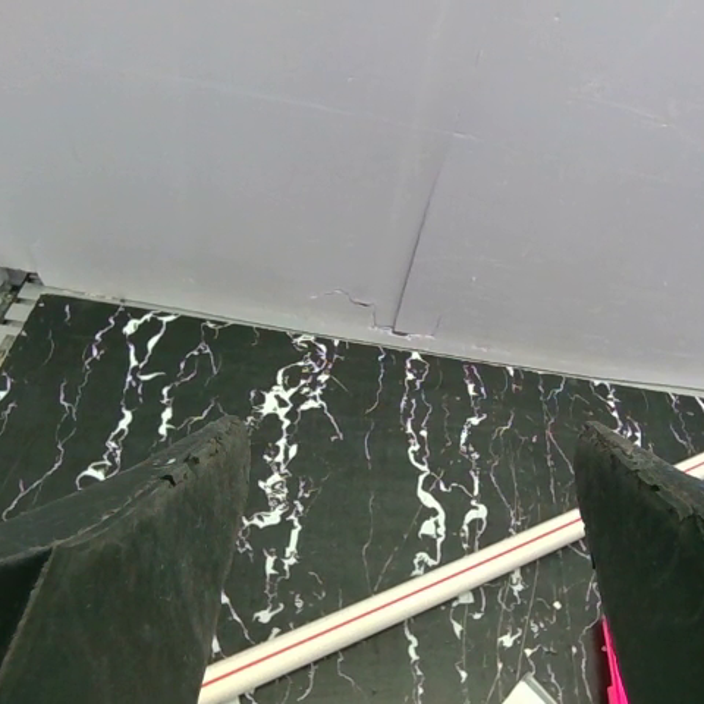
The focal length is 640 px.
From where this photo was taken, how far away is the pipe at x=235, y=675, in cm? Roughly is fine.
42 cm
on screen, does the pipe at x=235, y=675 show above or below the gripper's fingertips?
below
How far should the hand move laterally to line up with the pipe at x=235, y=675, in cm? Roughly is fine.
left 12 cm
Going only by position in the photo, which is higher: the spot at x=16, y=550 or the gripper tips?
the gripper tips
